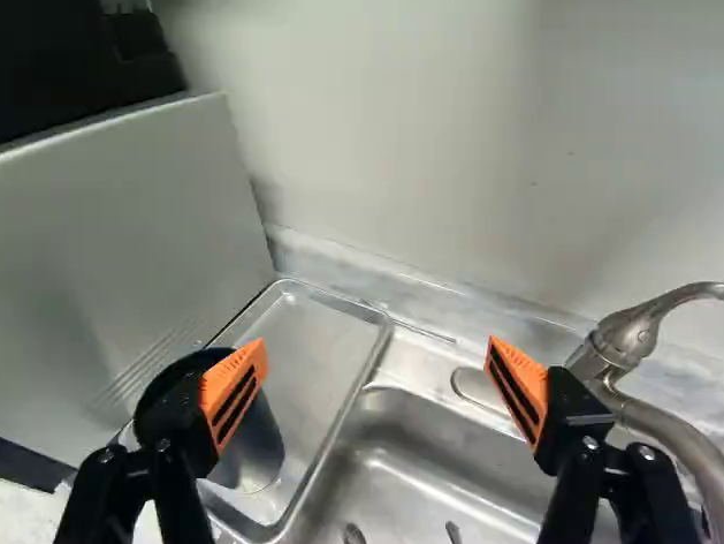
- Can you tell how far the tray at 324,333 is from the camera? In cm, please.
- The tray at 324,333 sits about 46.6 centimeters away.
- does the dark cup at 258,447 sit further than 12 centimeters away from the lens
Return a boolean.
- true
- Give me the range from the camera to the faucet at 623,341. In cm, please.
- Its depth is about 24.4 centimeters.
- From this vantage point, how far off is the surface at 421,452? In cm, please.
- 46.6 centimeters from the camera.
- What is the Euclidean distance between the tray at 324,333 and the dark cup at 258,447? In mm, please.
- About 217 millimeters.
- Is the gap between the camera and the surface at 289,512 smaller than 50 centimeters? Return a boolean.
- true
